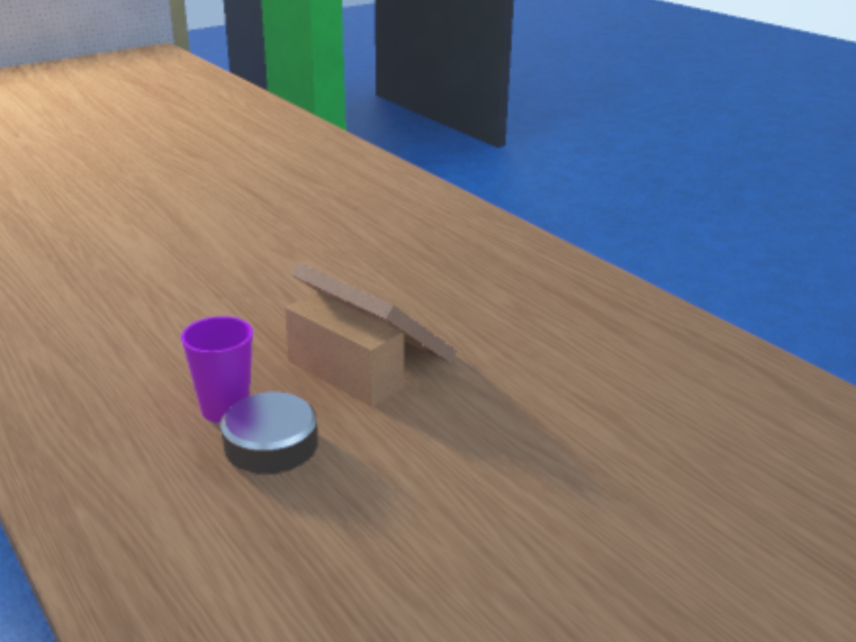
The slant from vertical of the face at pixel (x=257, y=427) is 90 deg.
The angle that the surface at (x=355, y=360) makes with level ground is 90 deg.
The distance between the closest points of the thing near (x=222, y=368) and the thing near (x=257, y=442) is 1 cm.
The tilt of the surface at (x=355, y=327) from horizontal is 1 deg.
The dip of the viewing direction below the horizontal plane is 30 deg.
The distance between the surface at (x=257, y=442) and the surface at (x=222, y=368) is 8 cm.
